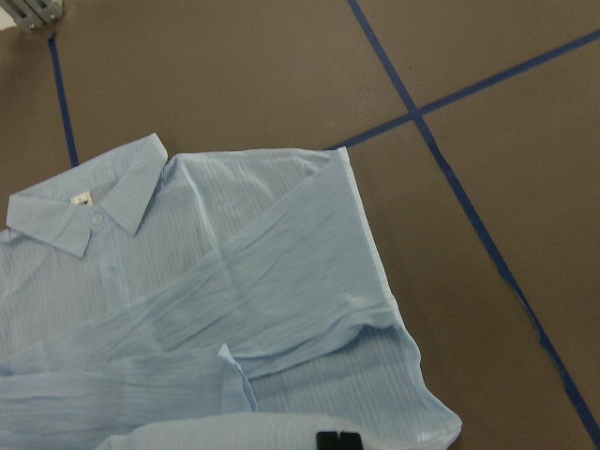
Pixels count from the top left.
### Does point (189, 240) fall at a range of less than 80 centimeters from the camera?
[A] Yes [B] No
A

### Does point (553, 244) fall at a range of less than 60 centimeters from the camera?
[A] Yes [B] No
A

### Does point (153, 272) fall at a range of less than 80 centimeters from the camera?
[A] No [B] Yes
B

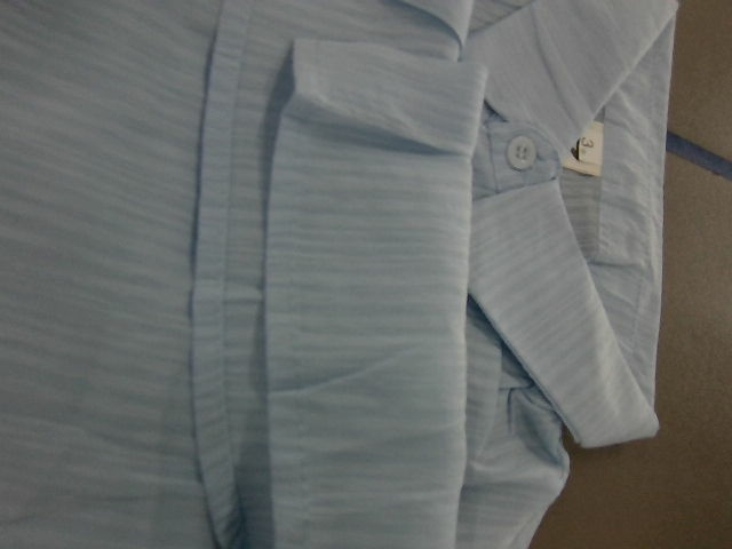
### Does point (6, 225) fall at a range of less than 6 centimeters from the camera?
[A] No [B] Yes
A

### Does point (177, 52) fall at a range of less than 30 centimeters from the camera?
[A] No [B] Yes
B

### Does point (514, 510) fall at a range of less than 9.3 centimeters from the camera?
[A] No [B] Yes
A

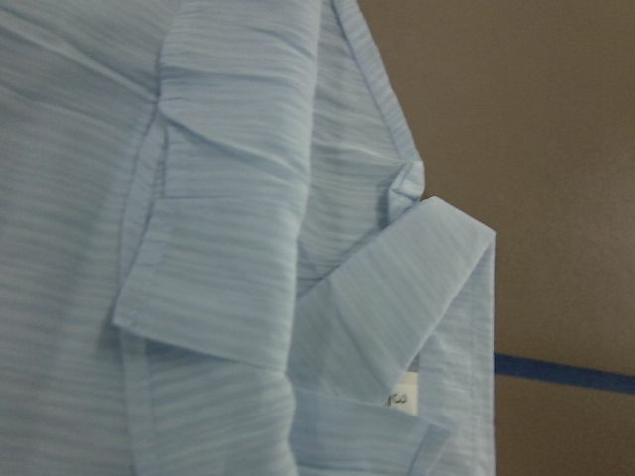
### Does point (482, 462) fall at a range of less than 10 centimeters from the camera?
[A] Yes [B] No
B

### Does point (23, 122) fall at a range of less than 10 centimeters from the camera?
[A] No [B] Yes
A

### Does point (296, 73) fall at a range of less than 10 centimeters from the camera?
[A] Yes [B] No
B

